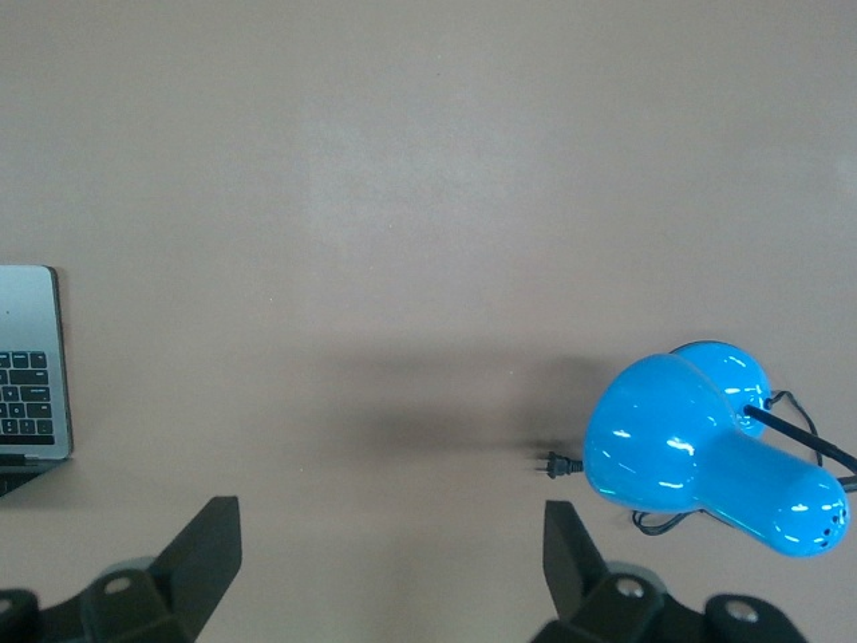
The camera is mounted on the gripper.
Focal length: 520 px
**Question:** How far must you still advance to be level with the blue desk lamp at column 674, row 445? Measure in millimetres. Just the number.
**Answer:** 156

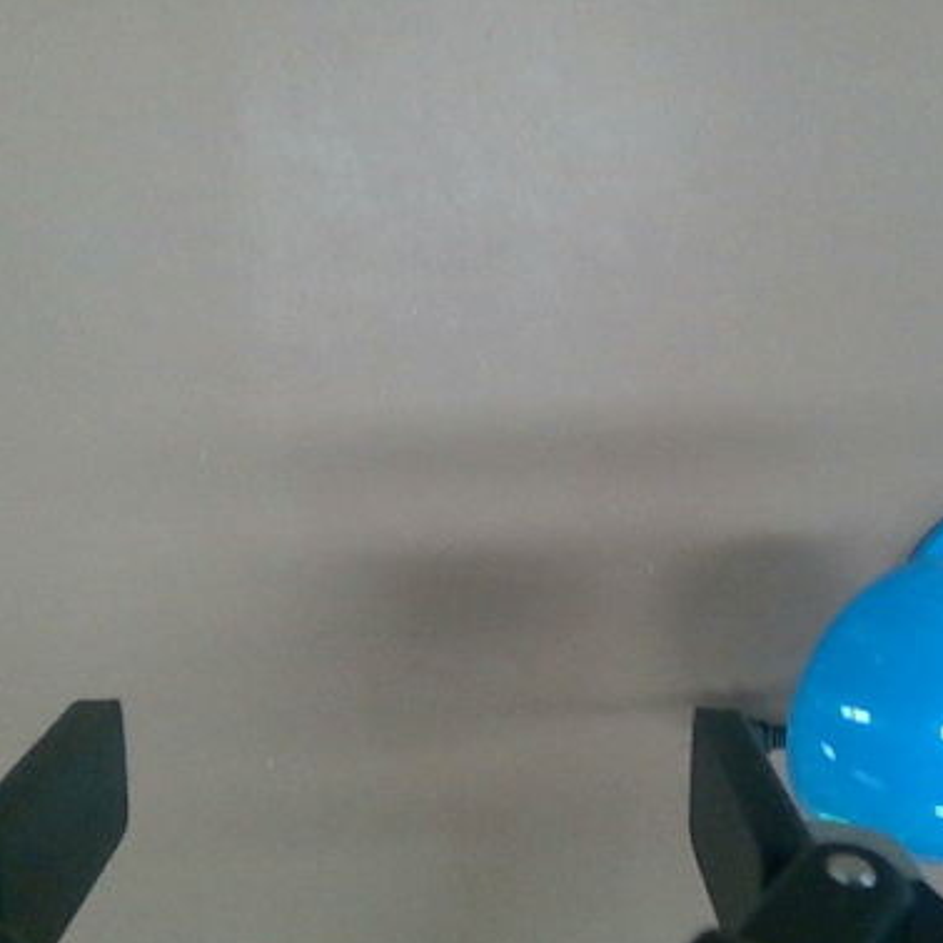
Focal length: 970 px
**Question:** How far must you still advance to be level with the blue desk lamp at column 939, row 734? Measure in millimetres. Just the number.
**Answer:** 153

